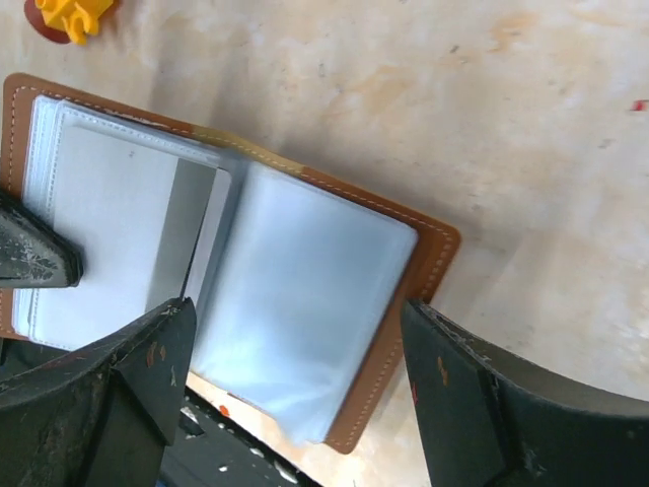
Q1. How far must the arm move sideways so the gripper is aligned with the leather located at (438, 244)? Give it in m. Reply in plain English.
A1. The horizontal offset in the image from the tool tip to the leather located at (438, 244) is 0.05 m right.

